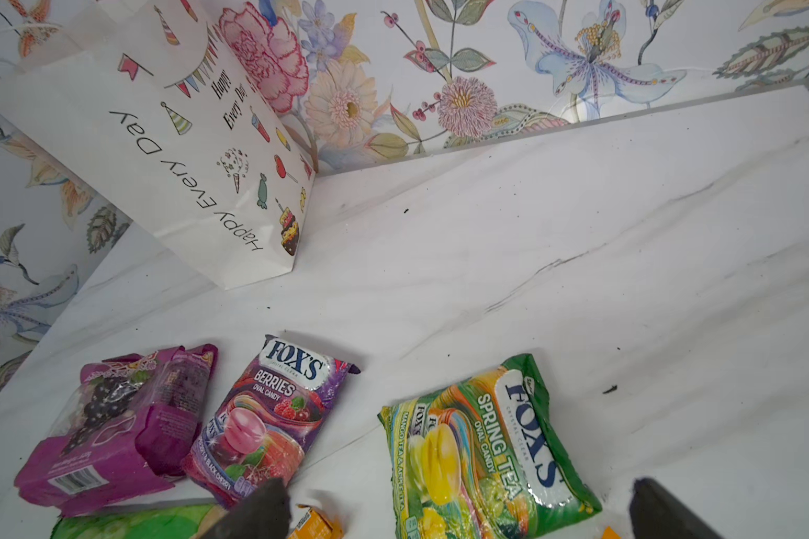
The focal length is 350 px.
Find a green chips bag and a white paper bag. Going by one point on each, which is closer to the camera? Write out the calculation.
Green chips bag: at (487, 487), depth ≈ 24.8 cm
White paper bag: at (135, 97), depth ≈ 32.0 cm
Compare the depths: 24.8 < 32.0
Closer to the camera: green chips bag
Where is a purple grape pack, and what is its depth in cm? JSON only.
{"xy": [114, 448], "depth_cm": 31.9}
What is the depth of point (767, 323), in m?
0.285
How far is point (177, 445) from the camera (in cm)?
35.2
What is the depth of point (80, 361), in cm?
51.3
